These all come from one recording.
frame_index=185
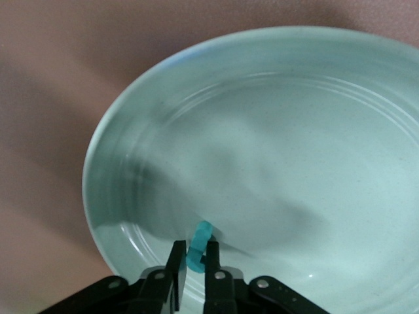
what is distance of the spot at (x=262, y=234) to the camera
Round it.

Its depth is about 14 centimeters.

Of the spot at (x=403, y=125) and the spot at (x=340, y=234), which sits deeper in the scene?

The spot at (x=340, y=234) is the farther one.

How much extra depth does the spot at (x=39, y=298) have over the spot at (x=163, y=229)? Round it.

About 10 centimeters.

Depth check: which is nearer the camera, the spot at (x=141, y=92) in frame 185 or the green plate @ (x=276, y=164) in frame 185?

Pretty sure it's the spot at (x=141, y=92) in frame 185.

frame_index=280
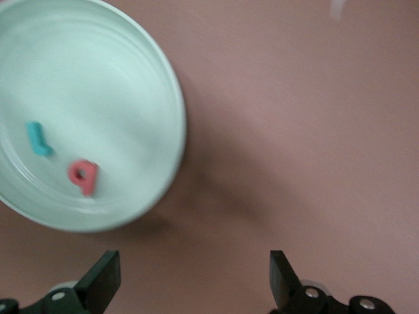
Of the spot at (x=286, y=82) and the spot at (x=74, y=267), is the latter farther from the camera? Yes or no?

yes

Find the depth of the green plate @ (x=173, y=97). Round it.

Its depth is about 21 centimeters.

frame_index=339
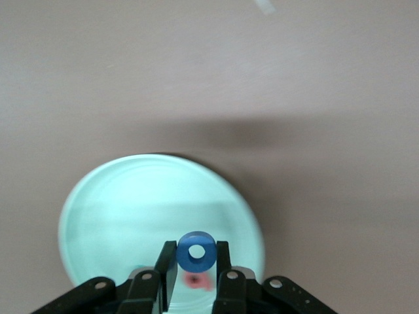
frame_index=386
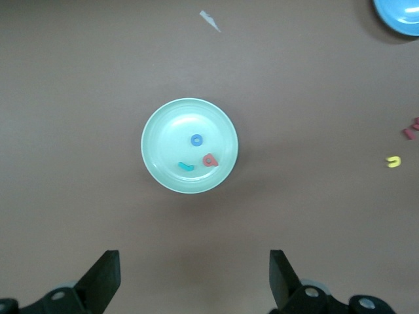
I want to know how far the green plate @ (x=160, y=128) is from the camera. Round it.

I'd estimate 53 centimeters.

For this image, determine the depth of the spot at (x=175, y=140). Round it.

The spot at (x=175, y=140) sits about 54 centimeters away.

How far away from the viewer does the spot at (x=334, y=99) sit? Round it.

Estimated at 53 centimeters.

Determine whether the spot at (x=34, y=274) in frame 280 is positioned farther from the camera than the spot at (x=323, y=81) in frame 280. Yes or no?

yes

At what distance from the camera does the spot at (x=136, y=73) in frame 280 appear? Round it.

22 centimeters, roughly.

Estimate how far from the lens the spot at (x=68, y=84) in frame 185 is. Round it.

The depth is 13 centimeters.

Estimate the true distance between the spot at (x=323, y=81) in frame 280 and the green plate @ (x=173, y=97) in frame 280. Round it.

Looks like 13 centimeters.

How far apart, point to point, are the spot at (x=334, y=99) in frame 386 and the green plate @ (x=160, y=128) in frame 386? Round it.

They're about 37 centimeters apart.

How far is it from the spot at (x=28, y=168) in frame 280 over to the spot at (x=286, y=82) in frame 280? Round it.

It comes to 25 centimeters.

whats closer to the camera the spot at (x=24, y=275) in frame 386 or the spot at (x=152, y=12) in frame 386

The spot at (x=152, y=12) in frame 386 is the nearer one.

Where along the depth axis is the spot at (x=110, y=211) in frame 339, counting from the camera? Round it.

It's 26 centimeters away.

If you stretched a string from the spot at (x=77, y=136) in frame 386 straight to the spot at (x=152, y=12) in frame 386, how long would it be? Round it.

They're about 29 centimeters apart.

